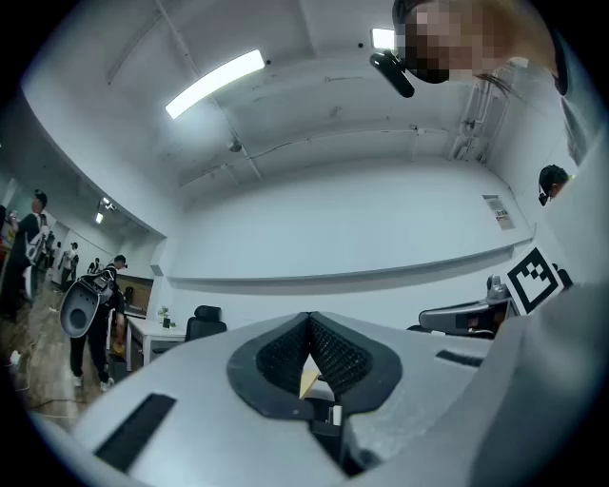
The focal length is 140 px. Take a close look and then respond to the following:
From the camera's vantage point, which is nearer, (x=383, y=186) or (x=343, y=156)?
(x=383, y=186)

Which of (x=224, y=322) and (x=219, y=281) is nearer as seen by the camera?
(x=224, y=322)

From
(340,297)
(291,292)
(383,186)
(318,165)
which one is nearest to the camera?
(340,297)

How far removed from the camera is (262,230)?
169.3 centimetres

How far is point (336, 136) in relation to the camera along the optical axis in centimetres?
164.3

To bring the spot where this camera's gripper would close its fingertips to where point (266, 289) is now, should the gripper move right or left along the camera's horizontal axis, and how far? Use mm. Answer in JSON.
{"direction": "left", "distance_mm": 432}

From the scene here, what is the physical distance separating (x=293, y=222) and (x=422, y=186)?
5.596 ft

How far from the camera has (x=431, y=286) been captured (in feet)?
3.62

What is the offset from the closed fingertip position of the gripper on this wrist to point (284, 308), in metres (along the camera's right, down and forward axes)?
(-0.216, 0.610, 1.254)

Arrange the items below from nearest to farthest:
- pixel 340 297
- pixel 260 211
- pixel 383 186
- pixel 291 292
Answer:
pixel 340 297 < pixel 291 292 < pixel 383 186 < pixel 260 211

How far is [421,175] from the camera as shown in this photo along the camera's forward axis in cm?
155.4

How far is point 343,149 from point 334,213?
105.2 cm

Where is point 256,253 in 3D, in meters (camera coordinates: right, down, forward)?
(-0.551, 0.119, 1.561)

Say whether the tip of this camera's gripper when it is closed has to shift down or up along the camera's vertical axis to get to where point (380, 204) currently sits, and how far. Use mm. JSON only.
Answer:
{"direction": "up", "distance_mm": 480}

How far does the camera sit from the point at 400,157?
1.79 m

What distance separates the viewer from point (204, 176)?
82.28 inches

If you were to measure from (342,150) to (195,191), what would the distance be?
2.79 m

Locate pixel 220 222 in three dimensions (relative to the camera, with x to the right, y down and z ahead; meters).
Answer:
(-1.293, -0.316, 1.984)

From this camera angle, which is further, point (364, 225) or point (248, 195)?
point (248, 195)

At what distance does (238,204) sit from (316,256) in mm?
1501

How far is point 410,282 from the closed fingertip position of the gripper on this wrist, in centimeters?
150.7

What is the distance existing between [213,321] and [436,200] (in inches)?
117.36

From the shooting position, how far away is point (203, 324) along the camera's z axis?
1.33m

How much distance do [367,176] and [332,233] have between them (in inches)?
39.26

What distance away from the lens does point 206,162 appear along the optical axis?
203.9 centimetres

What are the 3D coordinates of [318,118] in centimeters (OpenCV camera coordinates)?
(17.1, -169.3, 159.0)

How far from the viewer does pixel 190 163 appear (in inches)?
79.14
